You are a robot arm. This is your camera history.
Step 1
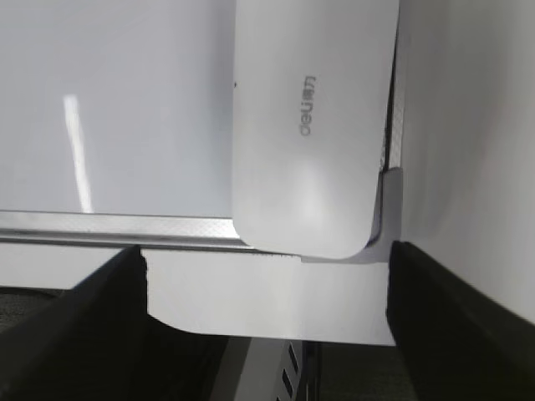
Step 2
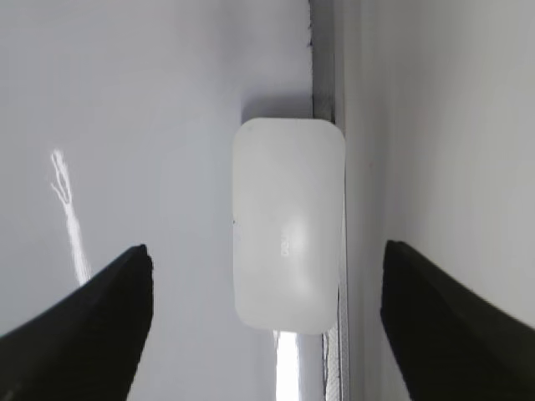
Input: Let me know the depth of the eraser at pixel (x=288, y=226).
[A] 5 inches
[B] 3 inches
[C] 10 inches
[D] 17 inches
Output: C
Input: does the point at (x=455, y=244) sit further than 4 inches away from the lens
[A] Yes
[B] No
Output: A
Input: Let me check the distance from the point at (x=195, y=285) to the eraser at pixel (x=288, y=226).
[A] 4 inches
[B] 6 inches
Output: A
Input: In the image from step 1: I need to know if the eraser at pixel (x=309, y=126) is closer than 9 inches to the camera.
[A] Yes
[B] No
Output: A
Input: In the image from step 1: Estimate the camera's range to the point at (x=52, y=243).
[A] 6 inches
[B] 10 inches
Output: B
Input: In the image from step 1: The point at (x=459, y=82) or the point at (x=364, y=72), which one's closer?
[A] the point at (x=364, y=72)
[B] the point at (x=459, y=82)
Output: A
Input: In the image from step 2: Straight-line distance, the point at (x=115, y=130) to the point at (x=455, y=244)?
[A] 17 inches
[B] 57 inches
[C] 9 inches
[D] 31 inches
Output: C
